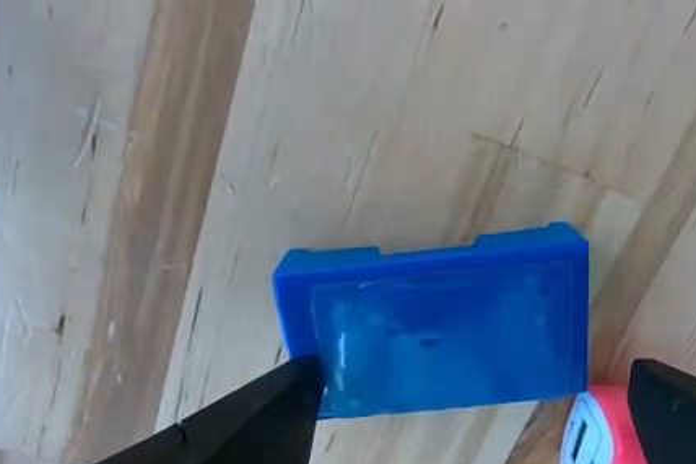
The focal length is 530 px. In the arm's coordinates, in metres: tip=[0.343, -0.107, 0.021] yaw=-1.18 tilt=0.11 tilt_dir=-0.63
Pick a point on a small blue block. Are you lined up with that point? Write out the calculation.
Small blue block: pixel (443, 328)
Spot straight below the gripper: (469, 384)
Gap right in the image ≈ -0.005 m
Gap up in the image ≈ 0.013 m
Image right, in the arm's axes = (cos(yaw), sin(yaw)) = (cos(-1.18), sin(-1.18)) = (0.381, -0.925)
Image up, in the arm's axes = (-sin(yaw), cos(yaw)) = (0.925, 0.381)
Move = gap right × image right + gap up × image up = -0.005 × (0.381, -0.925) + 0.013 × (0.925, 0.381) = (0.010, 0.010) m
Goal = tip + move = (0.343, -0.107) + (0.010, 0.010) = (0.353, -0.097) m
Length of the move = √(0.010² + 0.010²) = 0.014 m
Lined up (within 0.02 m)? 0.014 < 0.02, so yes
